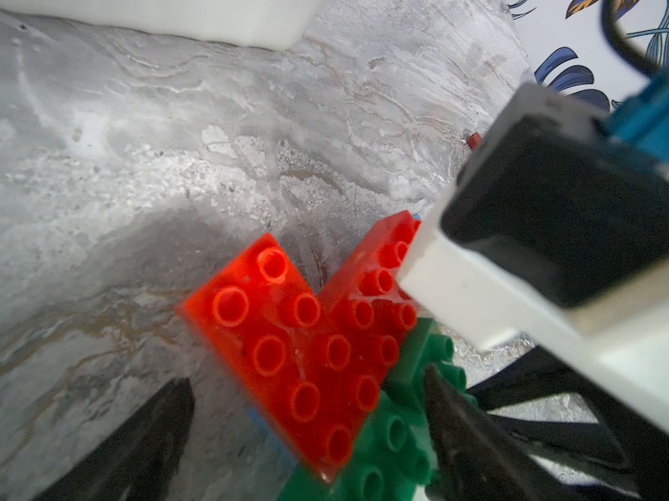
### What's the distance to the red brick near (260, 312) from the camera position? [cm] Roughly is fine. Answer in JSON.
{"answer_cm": 8}

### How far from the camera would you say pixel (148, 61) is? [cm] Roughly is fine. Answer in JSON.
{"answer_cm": 11}

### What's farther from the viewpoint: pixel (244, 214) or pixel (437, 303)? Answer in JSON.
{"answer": "pixel (244, 214)"}

